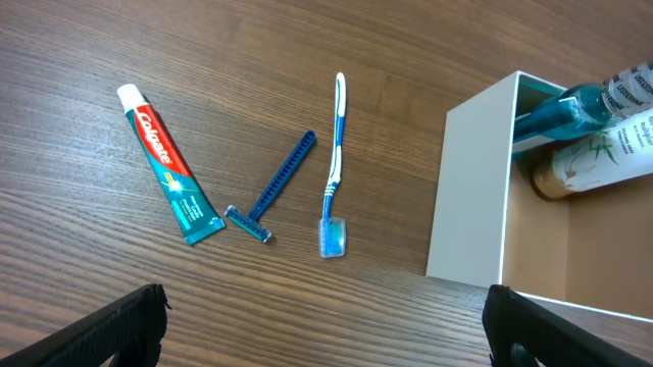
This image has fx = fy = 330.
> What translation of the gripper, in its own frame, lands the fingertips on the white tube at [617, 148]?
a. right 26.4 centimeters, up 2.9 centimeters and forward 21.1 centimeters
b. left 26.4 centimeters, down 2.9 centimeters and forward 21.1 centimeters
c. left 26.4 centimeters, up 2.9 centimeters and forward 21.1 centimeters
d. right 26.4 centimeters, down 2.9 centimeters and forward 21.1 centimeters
d
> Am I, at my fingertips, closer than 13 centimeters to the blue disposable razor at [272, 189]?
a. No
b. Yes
a
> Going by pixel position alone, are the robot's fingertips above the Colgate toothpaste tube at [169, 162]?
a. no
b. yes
a
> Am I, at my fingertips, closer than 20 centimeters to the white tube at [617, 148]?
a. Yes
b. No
b
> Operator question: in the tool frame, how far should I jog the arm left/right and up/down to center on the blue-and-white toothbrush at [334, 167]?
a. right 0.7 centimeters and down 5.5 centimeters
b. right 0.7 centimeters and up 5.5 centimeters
a
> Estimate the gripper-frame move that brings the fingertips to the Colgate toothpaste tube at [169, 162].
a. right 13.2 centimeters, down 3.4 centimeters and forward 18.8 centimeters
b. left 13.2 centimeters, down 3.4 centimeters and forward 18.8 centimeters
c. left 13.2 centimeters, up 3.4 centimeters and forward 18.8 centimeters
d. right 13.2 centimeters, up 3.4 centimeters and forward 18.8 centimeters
b
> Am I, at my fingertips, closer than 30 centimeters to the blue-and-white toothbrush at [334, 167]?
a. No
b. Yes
b
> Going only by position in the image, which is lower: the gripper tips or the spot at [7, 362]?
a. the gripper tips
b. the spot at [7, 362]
b
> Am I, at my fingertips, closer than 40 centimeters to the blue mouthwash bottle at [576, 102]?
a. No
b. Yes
b
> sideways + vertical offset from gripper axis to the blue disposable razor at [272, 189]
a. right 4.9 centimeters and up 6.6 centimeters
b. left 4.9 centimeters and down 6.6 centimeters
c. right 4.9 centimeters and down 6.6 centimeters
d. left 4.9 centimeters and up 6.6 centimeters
b
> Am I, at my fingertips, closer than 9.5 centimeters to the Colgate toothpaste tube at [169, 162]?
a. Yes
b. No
b
